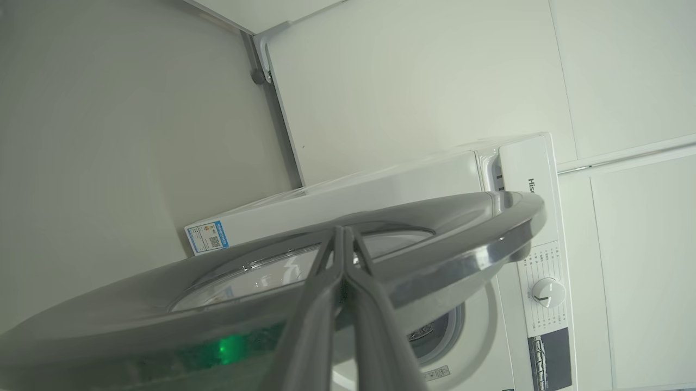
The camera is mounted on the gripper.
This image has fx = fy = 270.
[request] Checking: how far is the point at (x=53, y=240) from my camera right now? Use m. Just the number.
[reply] 0.399
